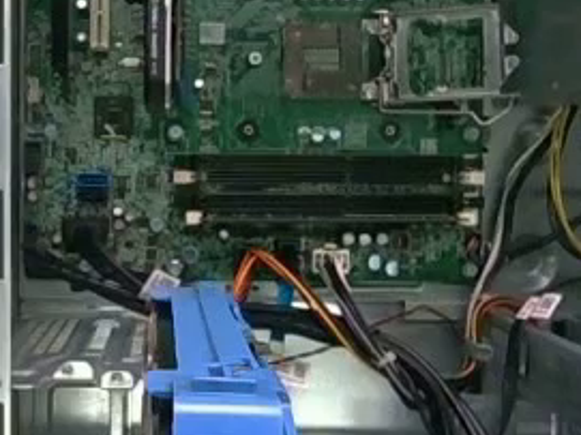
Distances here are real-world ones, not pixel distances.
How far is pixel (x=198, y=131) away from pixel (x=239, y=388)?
0.314m
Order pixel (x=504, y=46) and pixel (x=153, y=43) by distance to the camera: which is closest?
pixel (x=153, y=43)
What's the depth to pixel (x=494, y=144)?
0.483m
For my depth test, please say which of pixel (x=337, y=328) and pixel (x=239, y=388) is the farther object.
pixel (x=337, y=328)
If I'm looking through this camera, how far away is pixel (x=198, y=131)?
0.450m
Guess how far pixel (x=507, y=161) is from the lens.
0.483m
